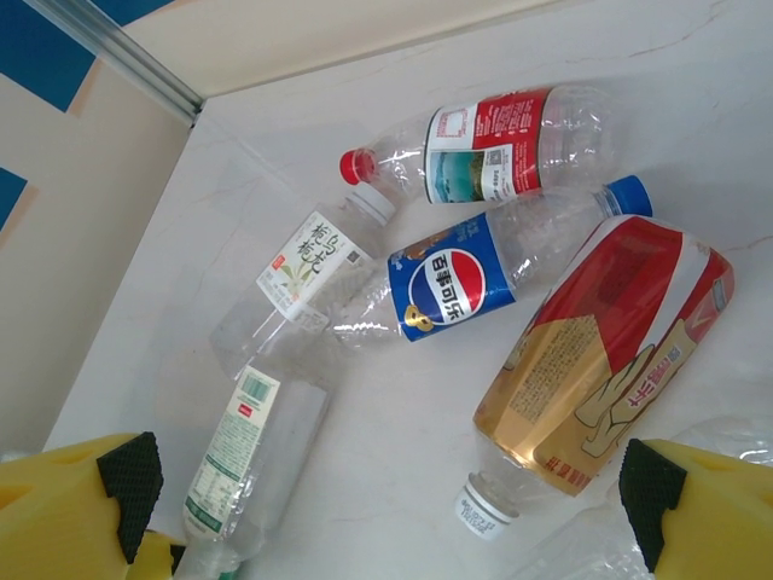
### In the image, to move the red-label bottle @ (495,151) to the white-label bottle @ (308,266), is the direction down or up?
down

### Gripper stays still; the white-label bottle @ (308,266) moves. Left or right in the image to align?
right

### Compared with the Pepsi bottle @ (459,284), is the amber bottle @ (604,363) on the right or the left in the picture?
right

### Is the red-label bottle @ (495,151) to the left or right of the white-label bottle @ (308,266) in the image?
right

